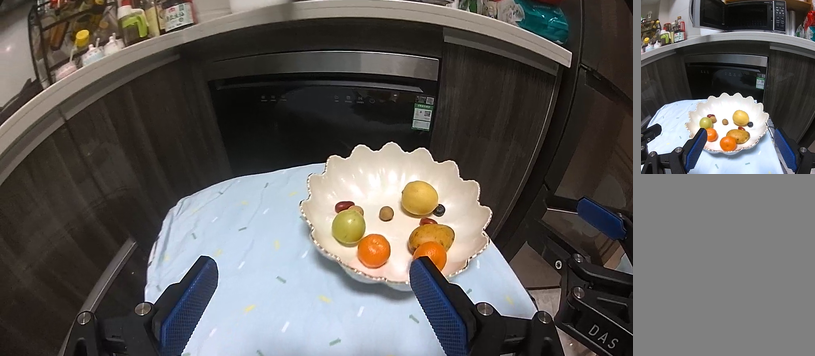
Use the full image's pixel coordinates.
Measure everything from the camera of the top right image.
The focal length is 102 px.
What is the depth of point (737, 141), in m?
0.292
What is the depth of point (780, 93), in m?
0.507
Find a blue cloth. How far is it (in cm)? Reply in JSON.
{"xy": [722, 172], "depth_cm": 23.3}
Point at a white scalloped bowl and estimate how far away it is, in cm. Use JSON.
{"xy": [756, 114], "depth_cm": 38.7}
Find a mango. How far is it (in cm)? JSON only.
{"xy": [738, 136], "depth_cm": 29.8}
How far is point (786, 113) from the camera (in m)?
0.555
